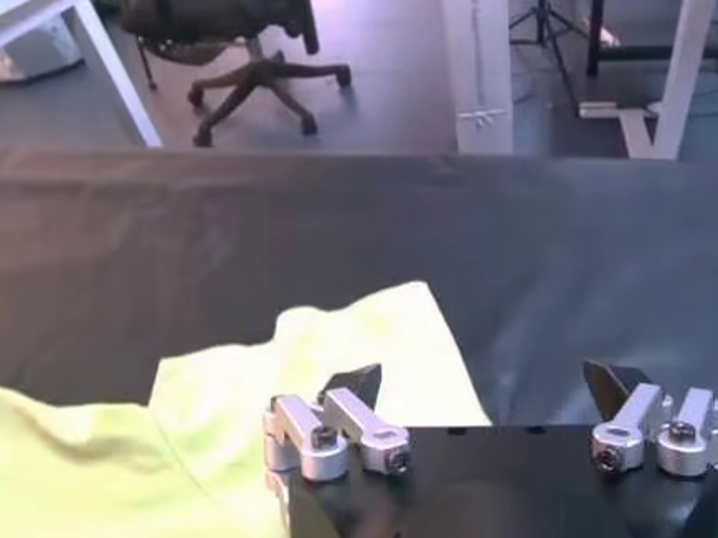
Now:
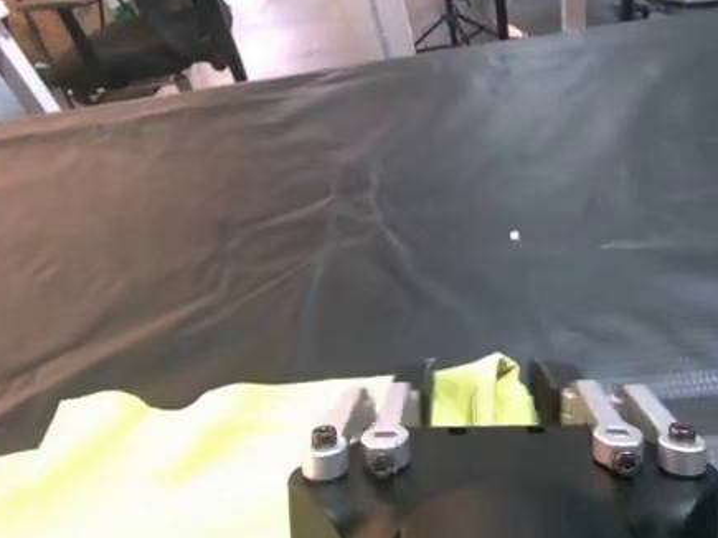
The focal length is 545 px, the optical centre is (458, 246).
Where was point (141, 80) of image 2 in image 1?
[212, 37]
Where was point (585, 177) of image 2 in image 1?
out of view
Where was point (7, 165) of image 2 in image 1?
[47, 227]
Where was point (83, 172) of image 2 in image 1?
[132, 265]
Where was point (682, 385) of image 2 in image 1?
out of view
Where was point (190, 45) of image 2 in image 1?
[266, 8]
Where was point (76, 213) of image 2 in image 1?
[116, 341]
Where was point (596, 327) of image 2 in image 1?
out of view
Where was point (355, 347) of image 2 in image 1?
out of view
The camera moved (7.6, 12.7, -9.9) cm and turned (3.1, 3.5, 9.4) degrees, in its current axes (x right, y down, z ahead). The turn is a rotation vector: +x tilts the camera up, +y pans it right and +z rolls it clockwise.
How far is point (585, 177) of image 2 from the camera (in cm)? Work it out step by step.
Match in image 1: out of view, so can't triangulate
Depth by eye: about 33.1 cm
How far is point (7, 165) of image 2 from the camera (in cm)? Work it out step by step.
Match in image 1: (47, 227)
Lens distortion: small
Without the rotation = (47, 227) rotated by (-3.1, -3.5, -9.4) degrees = (-4, 330)
Parallax in y = 330 - 165 = 165 px
Pixels from centre = 330 - 246 = 84 px
Depth = (focal length * move down - pixels from centre * move ahead) / parallax = (545 * 12.7 - 84 * (-9.9)) / 165 = (6921.5 - (-831.6)) / 165 = 7753.1 / 165 = 47.0 cm
